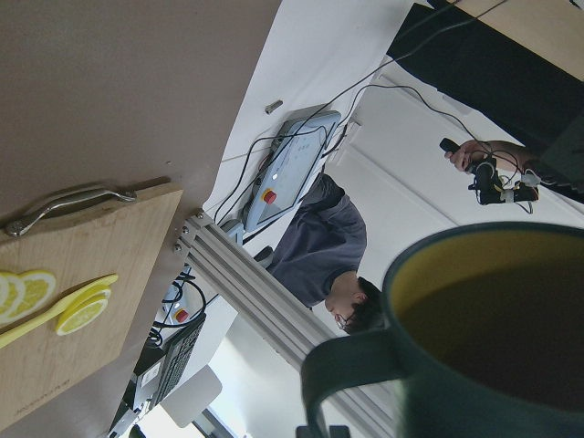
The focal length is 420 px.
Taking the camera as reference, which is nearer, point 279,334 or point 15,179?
point 15,179

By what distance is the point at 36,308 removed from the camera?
0.397 metres

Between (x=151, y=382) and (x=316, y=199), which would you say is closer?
(x=151, y=382)

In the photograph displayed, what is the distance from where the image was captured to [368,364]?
4.45 inches

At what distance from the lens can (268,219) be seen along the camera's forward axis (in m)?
1.057

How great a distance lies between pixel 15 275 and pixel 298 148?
2.176ft

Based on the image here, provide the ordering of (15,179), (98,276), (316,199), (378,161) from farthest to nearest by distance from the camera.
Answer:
(378,161)
(316,199)
(98,276)
(15,179)

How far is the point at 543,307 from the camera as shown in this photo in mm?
146

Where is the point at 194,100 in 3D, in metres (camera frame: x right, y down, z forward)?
(-0.094, -0.116, 0.408)

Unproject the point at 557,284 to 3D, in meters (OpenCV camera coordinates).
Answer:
(0.089, 0.021, 0.142)

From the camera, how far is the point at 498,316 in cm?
15.1

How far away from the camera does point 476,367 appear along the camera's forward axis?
0.519 feet

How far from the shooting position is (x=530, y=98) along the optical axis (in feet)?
3.903

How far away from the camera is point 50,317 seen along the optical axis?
41.2 centimetres

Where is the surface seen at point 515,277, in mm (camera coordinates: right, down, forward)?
(76, 19, 146)

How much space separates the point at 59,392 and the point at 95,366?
0.053 metres

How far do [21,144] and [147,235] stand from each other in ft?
0.636

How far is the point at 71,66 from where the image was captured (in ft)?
0.925

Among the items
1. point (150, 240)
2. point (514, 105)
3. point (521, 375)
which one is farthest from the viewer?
point (514, 105)

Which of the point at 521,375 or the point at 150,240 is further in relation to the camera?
the point at 150,240

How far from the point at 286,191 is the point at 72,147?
72.0 cm

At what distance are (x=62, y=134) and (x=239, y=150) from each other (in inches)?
18.69

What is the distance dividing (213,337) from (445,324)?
1497 mm
